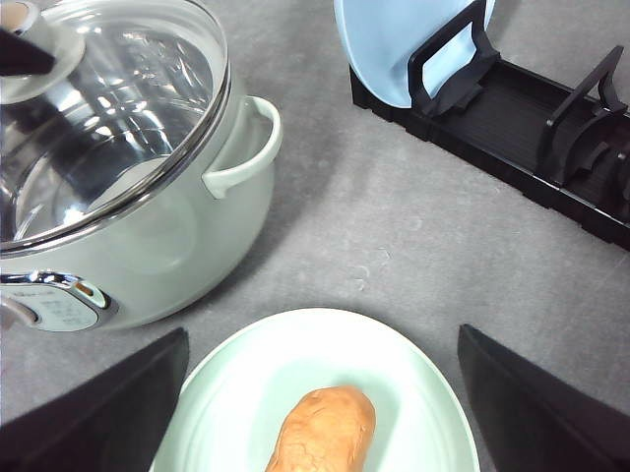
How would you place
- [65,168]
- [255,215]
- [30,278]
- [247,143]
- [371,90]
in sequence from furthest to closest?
[65,168]
[371,90]
[255,215]
[247,143]
[30,278]

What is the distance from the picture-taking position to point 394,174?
0.409m

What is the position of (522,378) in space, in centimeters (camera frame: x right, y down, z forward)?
(4.2, 3.0, 9.5)

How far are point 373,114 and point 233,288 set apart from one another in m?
0.225

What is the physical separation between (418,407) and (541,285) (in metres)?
0.132

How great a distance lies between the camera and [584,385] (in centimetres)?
29.6

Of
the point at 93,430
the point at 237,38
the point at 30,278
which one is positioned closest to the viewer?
the point at 93,430

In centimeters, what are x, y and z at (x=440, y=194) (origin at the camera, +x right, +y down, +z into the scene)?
(10.2, -3.6, 39.0)

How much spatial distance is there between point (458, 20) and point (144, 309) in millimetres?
350

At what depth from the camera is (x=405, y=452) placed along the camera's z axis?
0.286m

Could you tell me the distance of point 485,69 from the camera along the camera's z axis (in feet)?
1.424

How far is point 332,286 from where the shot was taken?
35.8 cm

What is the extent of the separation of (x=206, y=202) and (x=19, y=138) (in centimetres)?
22.1

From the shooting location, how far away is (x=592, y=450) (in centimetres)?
7.2

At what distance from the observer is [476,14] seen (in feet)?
1.331

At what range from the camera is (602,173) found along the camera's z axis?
14.33 inches

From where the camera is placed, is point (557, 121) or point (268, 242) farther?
point (268, 242)

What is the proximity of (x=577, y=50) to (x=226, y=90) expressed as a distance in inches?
14.75

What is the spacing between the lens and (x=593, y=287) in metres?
0.329

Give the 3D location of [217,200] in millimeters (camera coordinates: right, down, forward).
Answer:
(-70, -23, 294)

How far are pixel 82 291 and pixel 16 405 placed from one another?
5.70 inches

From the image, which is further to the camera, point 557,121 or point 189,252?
point 557,121

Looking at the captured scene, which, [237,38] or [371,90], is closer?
[371,90]
